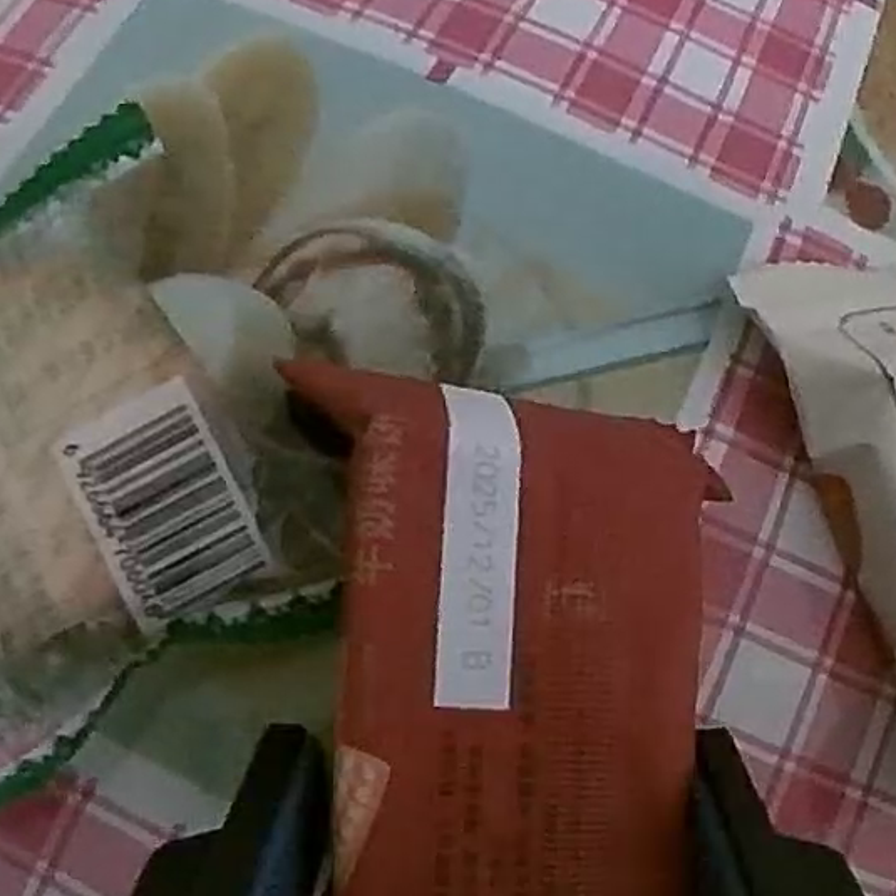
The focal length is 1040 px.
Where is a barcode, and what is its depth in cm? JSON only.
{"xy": [154, 484], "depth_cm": 11.7}
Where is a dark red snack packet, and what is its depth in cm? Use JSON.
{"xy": [518, 680], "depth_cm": 10.7}
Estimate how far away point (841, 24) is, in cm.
18.0
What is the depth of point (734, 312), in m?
0.158
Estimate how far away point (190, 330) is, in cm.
14.7
